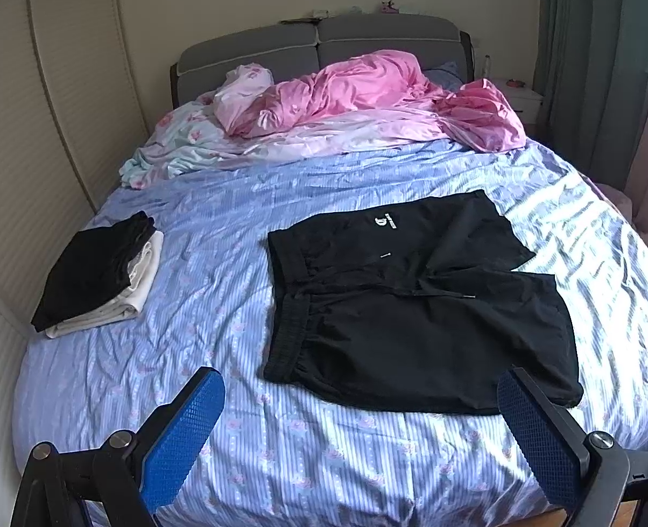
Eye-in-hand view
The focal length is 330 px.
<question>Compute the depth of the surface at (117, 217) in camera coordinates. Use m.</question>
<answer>0.889</answer>
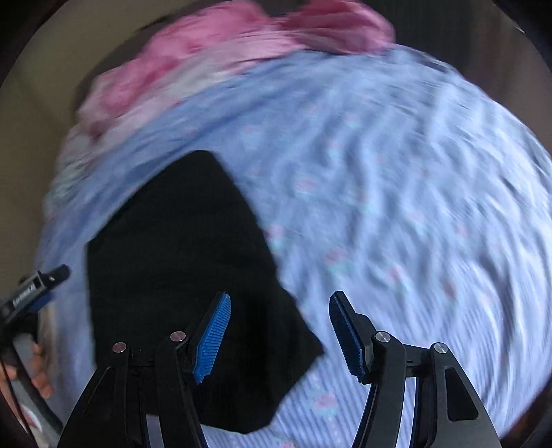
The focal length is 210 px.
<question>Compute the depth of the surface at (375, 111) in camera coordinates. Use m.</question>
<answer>0.254</answer>
